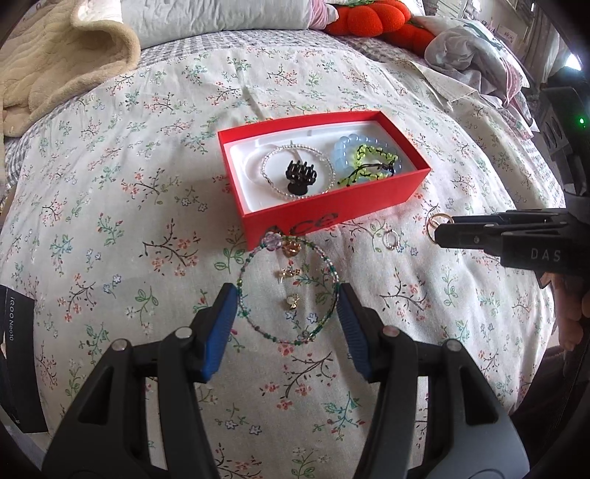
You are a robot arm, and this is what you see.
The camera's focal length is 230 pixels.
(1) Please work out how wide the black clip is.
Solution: Something like 2.3 centimetres.
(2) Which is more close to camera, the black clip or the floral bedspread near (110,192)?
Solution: It looks like the black clip is nearer.
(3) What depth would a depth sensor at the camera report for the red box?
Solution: The depth is 19.0 centimetres.
